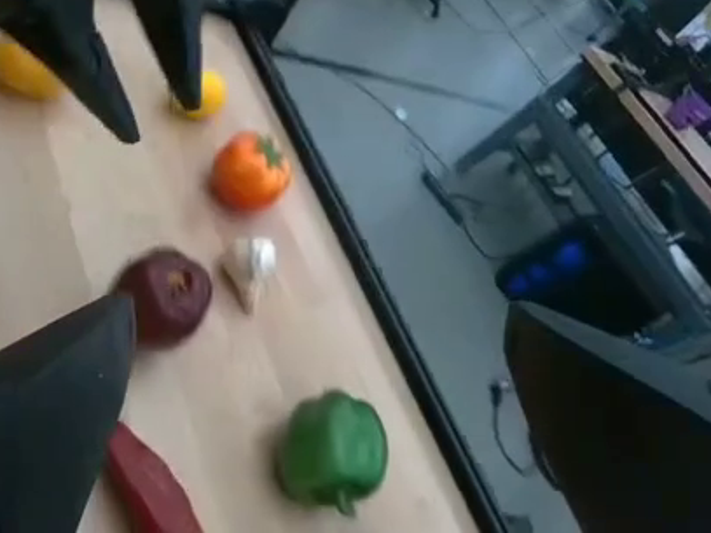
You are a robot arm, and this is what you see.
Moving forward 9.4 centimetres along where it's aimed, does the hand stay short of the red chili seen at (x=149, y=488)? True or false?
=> true
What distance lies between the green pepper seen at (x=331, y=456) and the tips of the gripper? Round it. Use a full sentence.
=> Measured at the fingertips, my distance to the green pepper seen at (x=331, y=456) is 0.33 metres.
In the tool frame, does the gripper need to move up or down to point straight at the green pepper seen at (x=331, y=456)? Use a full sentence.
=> For pointing at the green pepper seen at (x=331, y=456), the required vertical shift in gripper coordinates is down.
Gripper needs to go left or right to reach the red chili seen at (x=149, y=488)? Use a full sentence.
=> Horizontally, the red chili seen at (x=149, y=488) is offset from the gripper to the left.
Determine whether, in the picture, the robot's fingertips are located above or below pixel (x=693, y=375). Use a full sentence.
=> In the picture, the robot's fingertips are above pixel (x=693, y=375).
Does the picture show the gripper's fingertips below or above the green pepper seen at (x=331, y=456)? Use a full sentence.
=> The gripper's fingertips appear above the green pepper seen at (x=331, y=456) in the picture.
